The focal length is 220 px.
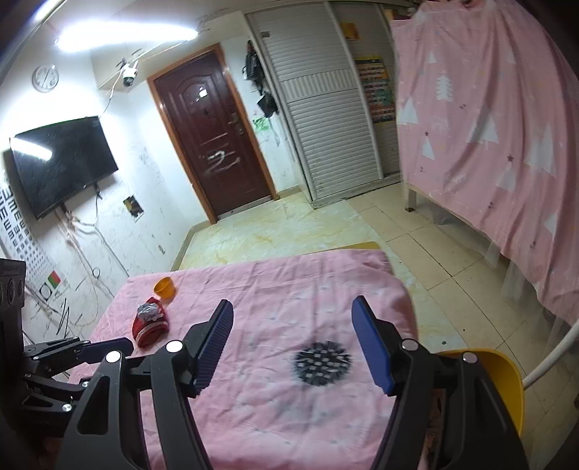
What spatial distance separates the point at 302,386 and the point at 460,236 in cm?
150.0

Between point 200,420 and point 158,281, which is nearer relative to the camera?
point 200,420

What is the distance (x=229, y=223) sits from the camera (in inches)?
98.77

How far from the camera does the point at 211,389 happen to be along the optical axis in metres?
0.180

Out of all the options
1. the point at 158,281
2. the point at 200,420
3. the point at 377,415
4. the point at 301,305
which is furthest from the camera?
the point at 158,281

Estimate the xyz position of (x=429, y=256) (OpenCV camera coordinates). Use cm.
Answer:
(85.6, 12.2, 116.8)

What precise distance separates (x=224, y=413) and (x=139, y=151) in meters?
2.511

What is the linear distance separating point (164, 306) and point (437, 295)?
1169 mm

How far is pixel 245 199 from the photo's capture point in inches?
104.18

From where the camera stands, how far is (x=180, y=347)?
0.230 ft

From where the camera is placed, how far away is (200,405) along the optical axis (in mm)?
163

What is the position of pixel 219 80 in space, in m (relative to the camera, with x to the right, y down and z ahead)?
(-0.755, -1.694, 1.911)

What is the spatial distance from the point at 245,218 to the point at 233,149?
2.654ft

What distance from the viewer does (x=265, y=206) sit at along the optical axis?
8.454 feet

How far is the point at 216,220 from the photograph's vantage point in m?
2.661

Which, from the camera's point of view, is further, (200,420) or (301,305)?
(301,305)

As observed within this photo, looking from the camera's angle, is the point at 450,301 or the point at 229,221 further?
the point at 229,221

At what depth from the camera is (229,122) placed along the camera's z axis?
2.174m

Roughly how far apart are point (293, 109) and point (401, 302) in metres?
1.833

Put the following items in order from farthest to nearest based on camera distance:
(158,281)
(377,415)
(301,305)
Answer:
(158,281), (301,305), (377,415)

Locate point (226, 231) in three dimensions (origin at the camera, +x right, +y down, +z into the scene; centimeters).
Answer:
(-68.7, -4.1, 235.7)

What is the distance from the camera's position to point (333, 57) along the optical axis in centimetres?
144.7

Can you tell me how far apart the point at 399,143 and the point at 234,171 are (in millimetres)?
1797
